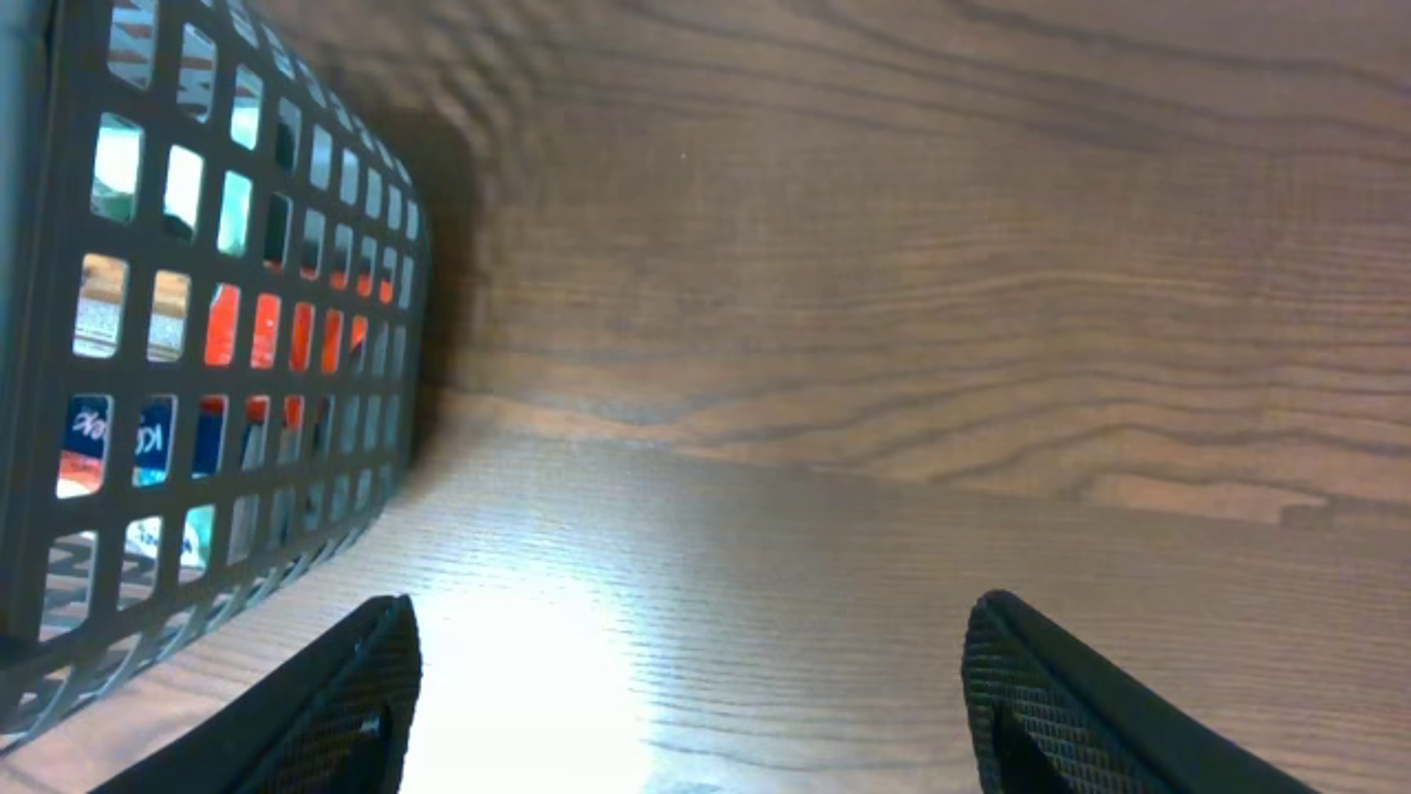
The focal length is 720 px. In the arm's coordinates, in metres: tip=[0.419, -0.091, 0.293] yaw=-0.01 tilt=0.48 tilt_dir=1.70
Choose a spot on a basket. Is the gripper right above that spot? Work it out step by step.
Basket: at (212, 223)
Spot straight below the gripper: (740, 484)
Error right in the picture: about -0.155 m
Error up in the picture: about 0.090 m
Picture right, in the arm's axes = (cos(yaw), sin(yaw)) = (cos(-0.01), sin(-0.01)) = (1.000, -0.010)
Picture up, in the arm's axes = (-sin(yaw), cos(yaw)) = (0.010, 1.000)
Move = error right * picture right + error up * picture up = -0.155 * (1.000, -0.010) + 0.090 * (0.010, 1.000) = (-0.154, 0.092) m
New position = tip + move = (0.419, -0.091) + (-0.154, 0.092) = (0.265, 0.001) m
Length of the move = sqrt((-0.154)^2 + 0.092^2) = 0.179 m
Lined up (within 0.02 m)? 0.179 >= 0.02, so no
